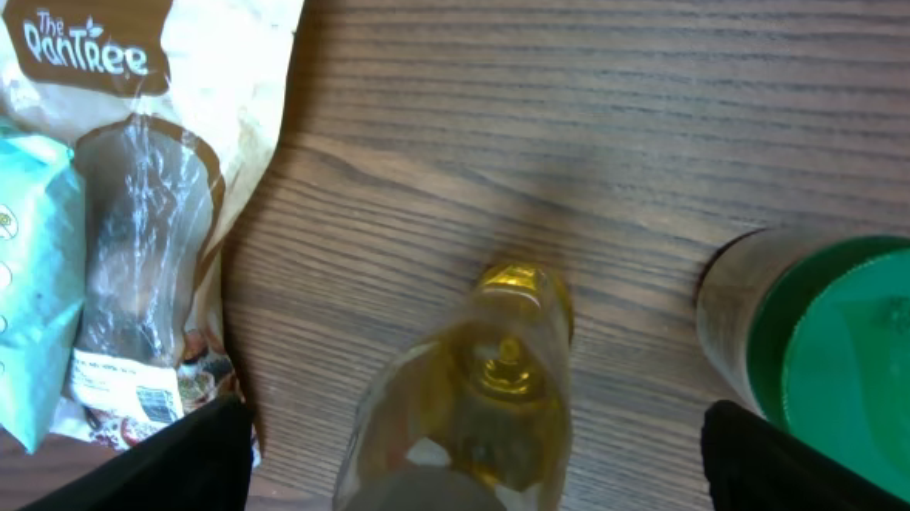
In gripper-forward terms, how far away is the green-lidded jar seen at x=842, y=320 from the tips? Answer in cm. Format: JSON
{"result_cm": 2.8}
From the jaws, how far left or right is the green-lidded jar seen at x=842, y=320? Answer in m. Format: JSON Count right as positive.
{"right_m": 0.083}
